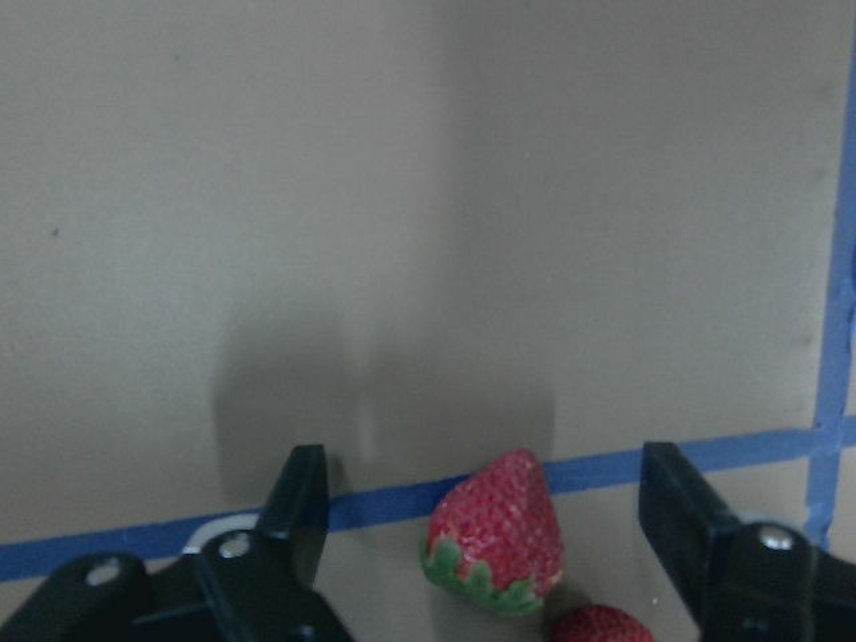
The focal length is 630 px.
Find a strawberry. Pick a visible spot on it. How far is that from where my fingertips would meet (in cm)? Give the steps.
Where the fingertips would meet: at (483, 470), depth: about 15.9 cm
Strawberry: at (491, 549), depth: about 13.3 cm
Forward = object depth - fingertip depth = 13.3 - 15.9 = -2.6 cm
Right of the fingertips: about 0.0 cm
Down from the fingertips: about 1.0 cm
Total distance = sqrt(forward^2 + right^2 + down^2) = sqrt((-2.6)^2 + 0.0^2 + 1.0^2) = 2.8 cm
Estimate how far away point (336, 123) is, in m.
0.13
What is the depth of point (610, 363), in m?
0.16
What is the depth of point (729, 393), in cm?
16.5
